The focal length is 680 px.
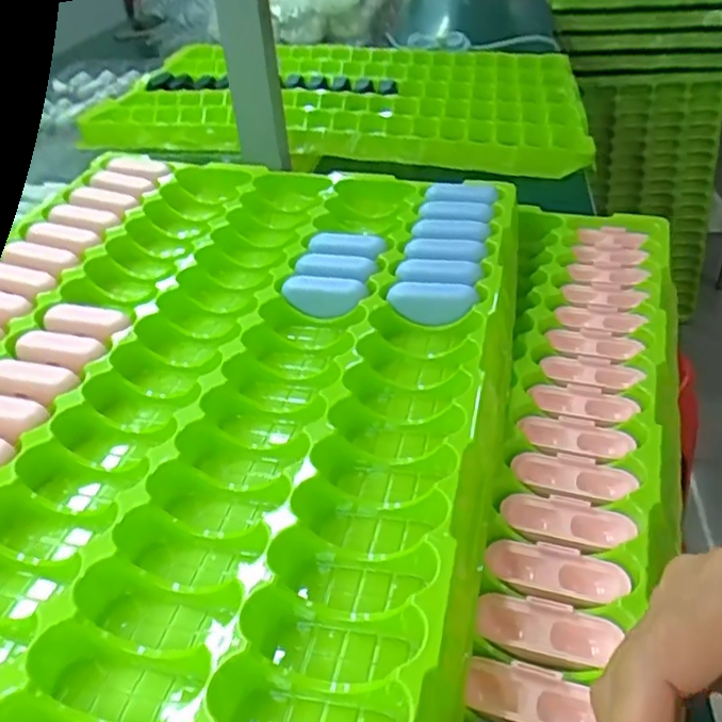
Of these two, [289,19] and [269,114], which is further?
[289,19]

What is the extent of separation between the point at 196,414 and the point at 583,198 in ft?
1.767

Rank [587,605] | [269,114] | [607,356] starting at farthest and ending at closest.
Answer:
[269,114] > [607,356] > [587,605]

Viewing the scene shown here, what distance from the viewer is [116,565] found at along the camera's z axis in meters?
0.300

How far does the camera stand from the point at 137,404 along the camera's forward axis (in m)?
0.416

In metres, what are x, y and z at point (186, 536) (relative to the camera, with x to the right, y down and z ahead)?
(-0.084, 0.085, 0.328)

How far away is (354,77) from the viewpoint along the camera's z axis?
0.908m

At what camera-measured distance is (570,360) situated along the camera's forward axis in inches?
17.48

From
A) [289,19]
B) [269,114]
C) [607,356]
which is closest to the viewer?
[607,356]

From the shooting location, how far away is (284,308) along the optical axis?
0.468m

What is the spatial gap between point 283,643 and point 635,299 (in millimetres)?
348

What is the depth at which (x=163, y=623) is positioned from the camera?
0.301 metres

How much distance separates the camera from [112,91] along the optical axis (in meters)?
1.020

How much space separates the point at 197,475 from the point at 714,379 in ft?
4.382

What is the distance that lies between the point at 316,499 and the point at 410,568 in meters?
0.059

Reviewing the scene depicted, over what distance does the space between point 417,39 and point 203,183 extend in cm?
57.6

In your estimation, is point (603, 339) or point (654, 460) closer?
point (654, 460)

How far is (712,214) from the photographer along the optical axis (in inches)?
68.80

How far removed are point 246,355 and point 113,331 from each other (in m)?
0.097

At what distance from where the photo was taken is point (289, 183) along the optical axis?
607 mm

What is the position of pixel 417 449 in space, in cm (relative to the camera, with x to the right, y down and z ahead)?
(3.1, 4.9, 37.4)

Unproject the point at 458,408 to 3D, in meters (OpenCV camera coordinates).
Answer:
(0.052, 0.025, 0.359)

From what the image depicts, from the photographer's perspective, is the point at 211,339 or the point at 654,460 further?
the point at 211,339
